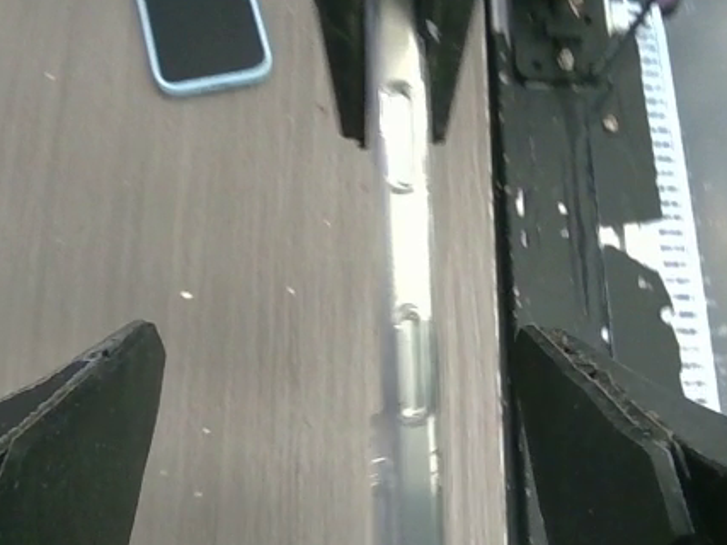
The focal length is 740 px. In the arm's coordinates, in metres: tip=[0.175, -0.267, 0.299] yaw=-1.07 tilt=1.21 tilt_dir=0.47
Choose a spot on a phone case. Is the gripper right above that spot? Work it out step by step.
Phone case: pixel (240, 77)
Where the gripper would land: (314, 449)
Offset right in the image ≈ -0.054 m
Offset up in the image ≈ 0.234 m
Image right, in the arm's axes = (cos(yaw), sin(yaw)) = (cos(-1.07), sin(-1.07)) = (0.480, -0.877)
Image up, in the arm's axes = (-sin(yaw), cos(yaw)) = (0.877, 0.480)
Move = offset right × image right + offset up × image up = -0.054 × (0.480, -0.877) + 0.234 × (0.877, 0.480) = (0.179, 0.160) m
Goal = tip + move = (0.175, -0.267) + (0.179, 0.160) = (0.354, -0.107) m
Distance to move = √(0.179² + 0.160²) = 0.240 m
Lined up (within 0.02 m)? 0.240 ≥ 0.02, so no
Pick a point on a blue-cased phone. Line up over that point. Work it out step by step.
Blue-cased phone: pixel (206, 41)
Where the gripper would land: (314, 449)
Offset right in the image ≈ -0.078 m
Offset up in the image ≈ 0.258 m
Image right, in the arm's axes = (cos(yaw), sin(yaw)) = (cos(-1.07), sin(-1.07)) = (0.480, -0.877)
Image up, in the arm's axes = (-sin(yaw), cos(yaw)) = (0.877, 0.480)
Move = offset right × image right + offset up × image up = -0.078 × (0.480, -0.877) + 0.258 × (0.877, 0.480) = (0.189, 0.192) m
Goal = tip + move = (0.175, -0.267) + (0.189, 0.192) = (0.364, -0.075) m
Distance to move = √(0.189² + 0.192²) = 0.269 m
Lined up before the move (within 0.02 m)? 0.269 ≥ 0.02, so no
